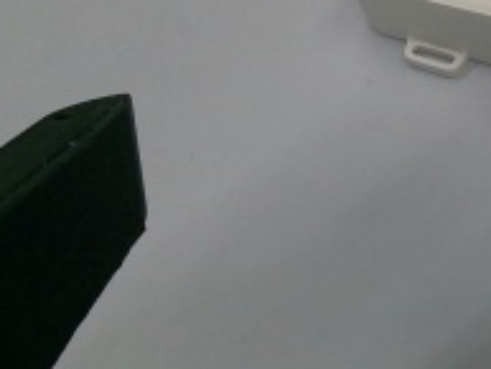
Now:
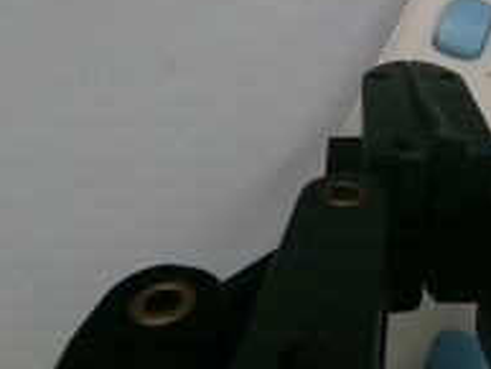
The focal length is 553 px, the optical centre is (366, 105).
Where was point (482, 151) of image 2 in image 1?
on the gripper
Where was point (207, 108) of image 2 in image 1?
out of view
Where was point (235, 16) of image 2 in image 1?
out of view
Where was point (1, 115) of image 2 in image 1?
out of view
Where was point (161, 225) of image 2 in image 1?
out of view
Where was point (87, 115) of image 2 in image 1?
out of view
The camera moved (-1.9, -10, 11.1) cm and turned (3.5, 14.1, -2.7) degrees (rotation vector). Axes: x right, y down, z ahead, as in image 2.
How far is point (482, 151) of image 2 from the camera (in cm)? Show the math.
Match in image 1: it moves with the camera, so can't triangulate
Depth ≈ 8.0 cm
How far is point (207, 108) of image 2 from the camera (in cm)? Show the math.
Match in image 1: out of view, so can't triangulate
Depth ≈ 15.8 cm
